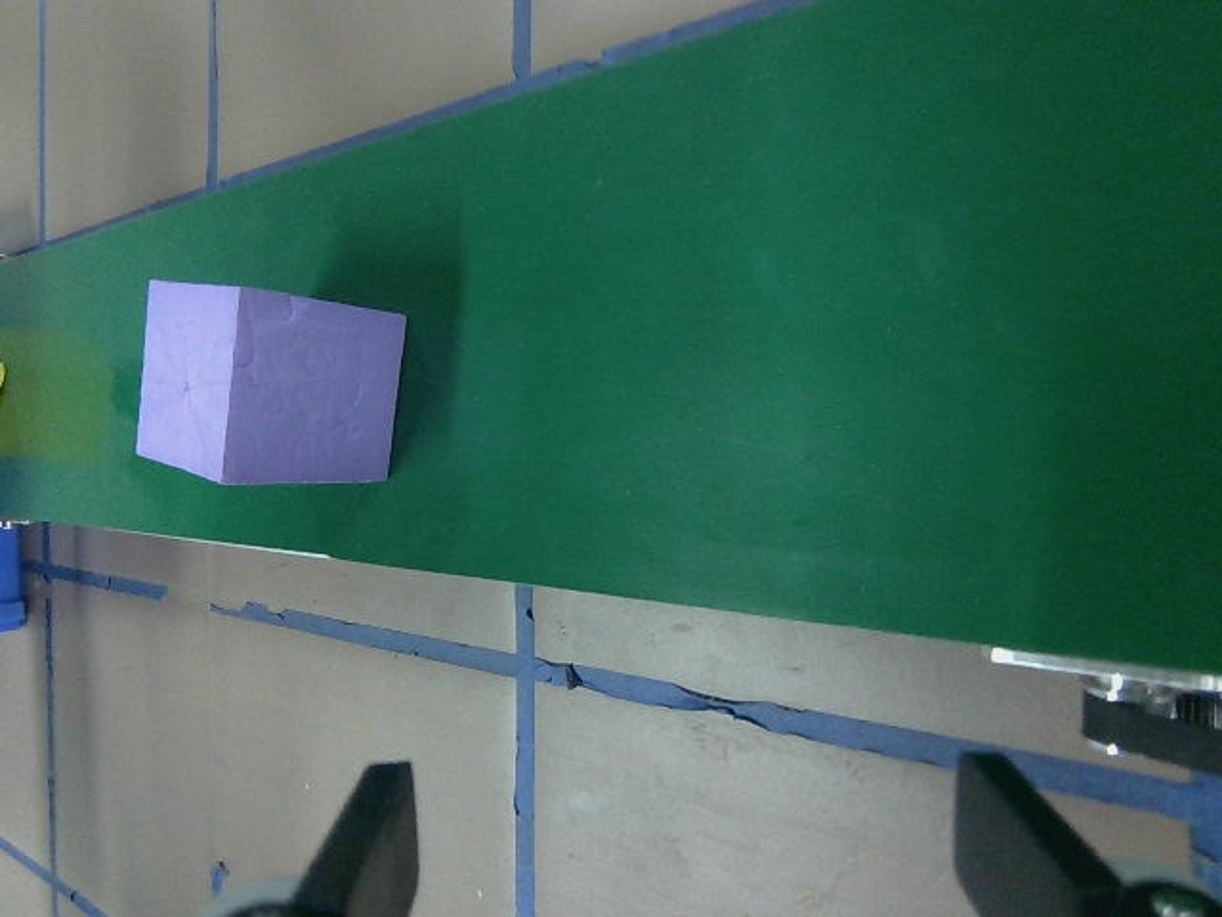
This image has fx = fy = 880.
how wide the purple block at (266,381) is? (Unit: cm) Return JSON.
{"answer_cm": 8.1}
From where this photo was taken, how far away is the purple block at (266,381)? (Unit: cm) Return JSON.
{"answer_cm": 26.8}
